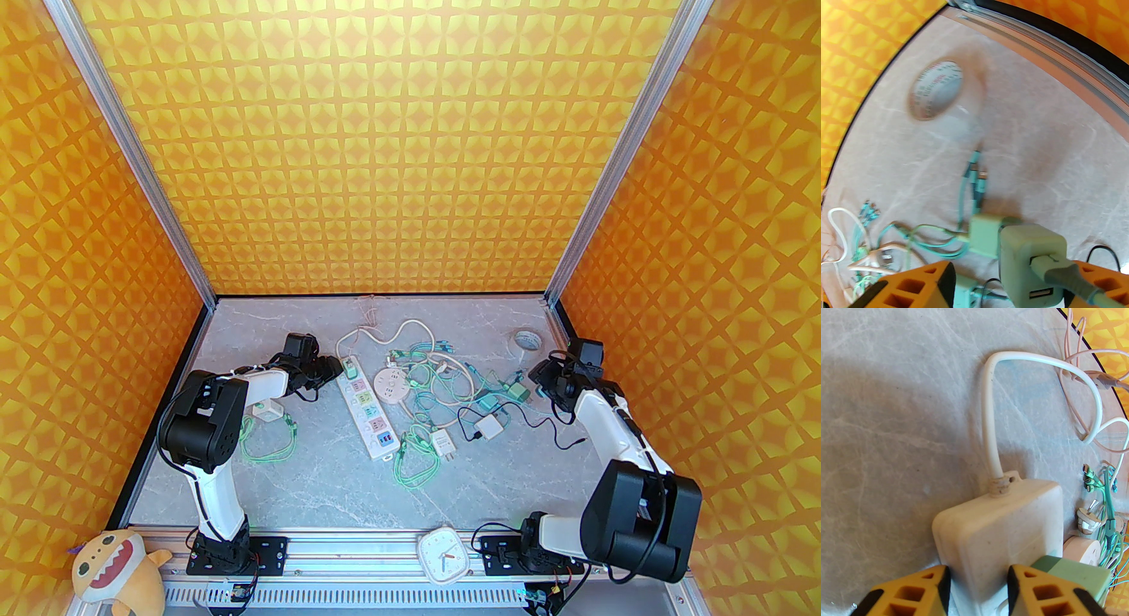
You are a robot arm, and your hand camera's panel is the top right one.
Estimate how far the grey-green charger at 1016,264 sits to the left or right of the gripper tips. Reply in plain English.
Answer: Just about 0.5 centimeters to the right.
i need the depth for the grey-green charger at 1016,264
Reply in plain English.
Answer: 8.5 centimeters from the camera.
